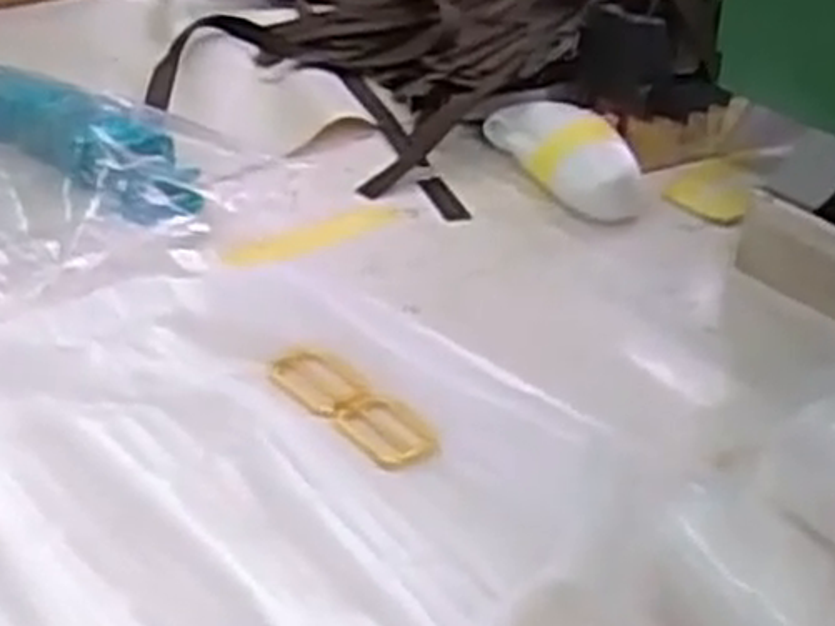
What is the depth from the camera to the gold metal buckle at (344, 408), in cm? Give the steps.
Edges: (286, 352), (423, 459)
Actual size parallel to the image plane ≈ 7.8 cm
Apparent size = √((423 − 286)² + (459 − 352)²) = 174 px
Focal length ≈ 1260 px
Distance from the camera = focal length × actual size / apparent size = 1260 × 7.8 / 174 = 56.5 cm
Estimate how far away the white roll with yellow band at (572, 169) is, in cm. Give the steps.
Edges: (510, 105), (638, 215)
Actual size parallel to the image plane ≈ 10.3 cm
Apparent size = √((638 − 510)² + (215 − 105)²) = 169 px
Distance from the camera = focal length × actual size / apparent size = 1260 × 10.3 / 169 = 76.8 cm
